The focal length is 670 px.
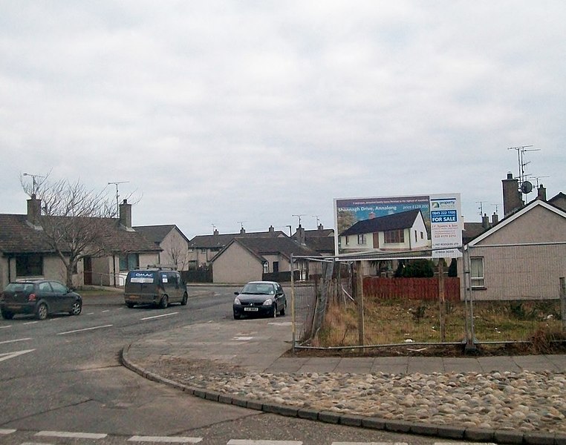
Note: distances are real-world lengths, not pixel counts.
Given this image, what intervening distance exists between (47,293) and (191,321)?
6.07m

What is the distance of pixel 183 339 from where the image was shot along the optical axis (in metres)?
18.5

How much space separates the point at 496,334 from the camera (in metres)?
14.7

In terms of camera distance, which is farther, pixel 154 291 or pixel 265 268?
pixel 265 268

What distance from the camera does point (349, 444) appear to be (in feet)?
25.0

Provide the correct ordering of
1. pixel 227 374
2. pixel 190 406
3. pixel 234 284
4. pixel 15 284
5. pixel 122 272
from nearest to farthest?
1. pixel 190 406
2. pixel 227 374
3. pixel 15 284
4. pixel 122 272
5. pixel 234 284

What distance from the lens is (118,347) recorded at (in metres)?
17.5

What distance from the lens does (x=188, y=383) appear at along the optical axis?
37.7 feet

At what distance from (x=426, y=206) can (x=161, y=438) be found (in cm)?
3182

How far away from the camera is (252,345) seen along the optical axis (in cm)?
1658

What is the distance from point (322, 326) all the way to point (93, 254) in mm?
30154

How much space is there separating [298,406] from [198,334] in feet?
35.1

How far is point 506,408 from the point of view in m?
8.75

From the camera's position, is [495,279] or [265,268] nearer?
[495,279]

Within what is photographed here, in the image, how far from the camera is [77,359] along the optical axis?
50.0ft

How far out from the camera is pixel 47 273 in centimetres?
4469

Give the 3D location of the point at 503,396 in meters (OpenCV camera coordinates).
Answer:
(3.11, 2.46, 9.46)

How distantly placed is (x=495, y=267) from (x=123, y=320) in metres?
16.3

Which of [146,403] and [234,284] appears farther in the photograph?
[234,284]

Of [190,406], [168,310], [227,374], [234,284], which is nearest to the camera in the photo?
[190,406]

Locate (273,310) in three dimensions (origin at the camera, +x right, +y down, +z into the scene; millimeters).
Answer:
(-367, 3478, 26469)

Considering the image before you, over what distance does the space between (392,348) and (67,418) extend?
6.86 metres

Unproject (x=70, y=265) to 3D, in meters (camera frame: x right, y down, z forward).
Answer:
(-12.76, 2.57, 40.31)
